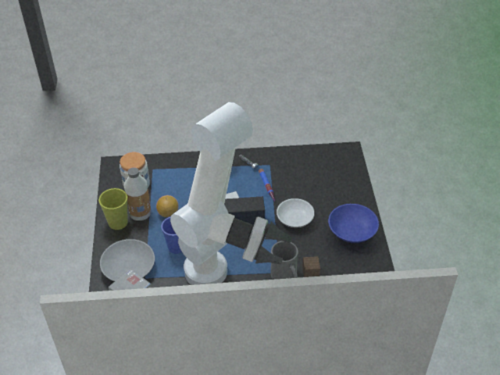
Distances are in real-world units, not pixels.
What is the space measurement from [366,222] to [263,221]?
0.597m

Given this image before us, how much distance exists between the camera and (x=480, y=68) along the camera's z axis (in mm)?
3634

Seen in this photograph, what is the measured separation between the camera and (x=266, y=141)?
327.8cm

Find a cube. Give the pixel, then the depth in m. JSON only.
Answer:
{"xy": [311, 266], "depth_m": 1.965}

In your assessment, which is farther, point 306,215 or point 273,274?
point 306,215

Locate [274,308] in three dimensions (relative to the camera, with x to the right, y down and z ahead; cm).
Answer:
(5.2, 25.6, 154.7)

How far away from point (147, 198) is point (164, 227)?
126 mm

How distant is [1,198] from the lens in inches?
119.90

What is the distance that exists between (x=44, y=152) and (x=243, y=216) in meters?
1.493

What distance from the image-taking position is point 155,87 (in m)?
3.547

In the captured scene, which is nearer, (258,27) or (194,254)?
(194,254)

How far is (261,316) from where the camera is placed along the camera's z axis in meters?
1.564

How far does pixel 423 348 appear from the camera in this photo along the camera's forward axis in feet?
5.617

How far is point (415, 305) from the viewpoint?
1.578 meters

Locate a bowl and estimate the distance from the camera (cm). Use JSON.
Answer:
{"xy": [295, 212], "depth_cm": 215.0}

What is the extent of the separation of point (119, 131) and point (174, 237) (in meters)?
1.450

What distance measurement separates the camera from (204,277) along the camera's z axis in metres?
1.949

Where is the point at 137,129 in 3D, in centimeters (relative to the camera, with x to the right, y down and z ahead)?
(-51.1, -26.5, 334.0)
